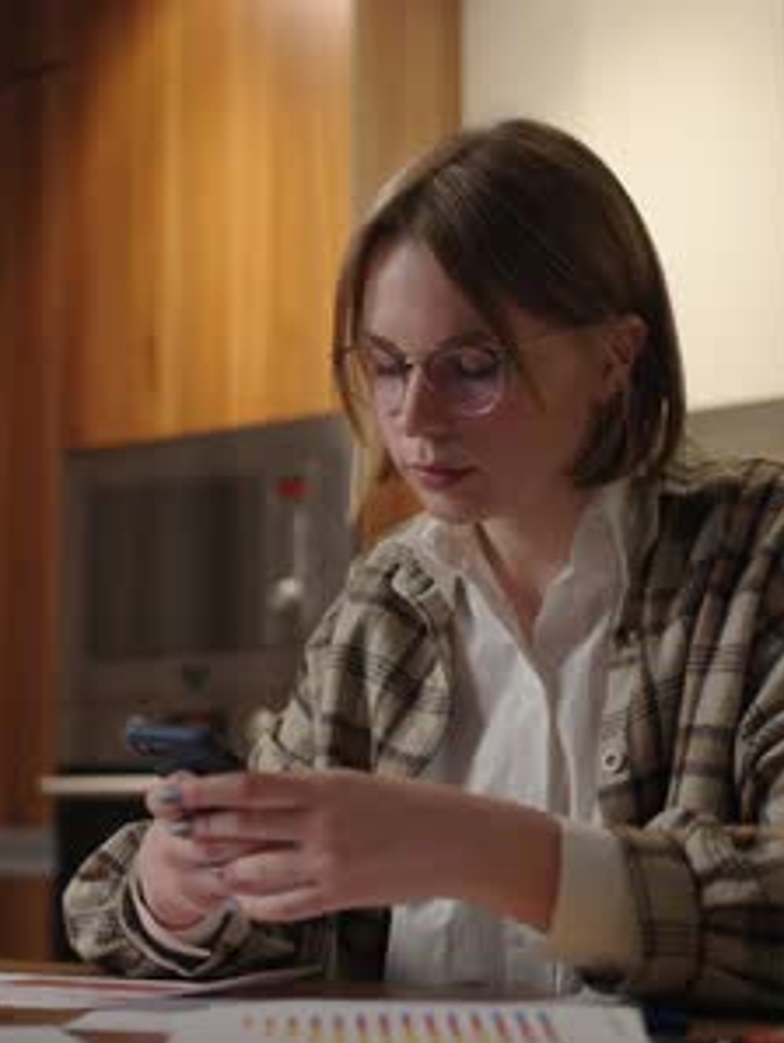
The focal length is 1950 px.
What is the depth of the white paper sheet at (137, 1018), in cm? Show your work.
Opposite edges: (67, 1027), (226, 1000)
True size ≈ 8.1 cm
Size in pixels = √((226 − 67)² + (1027 − 1000)²) = 161 px
Depth = focal length × true size / size in pixels = 1950 × 8.1 / 161 = 98.1 cm
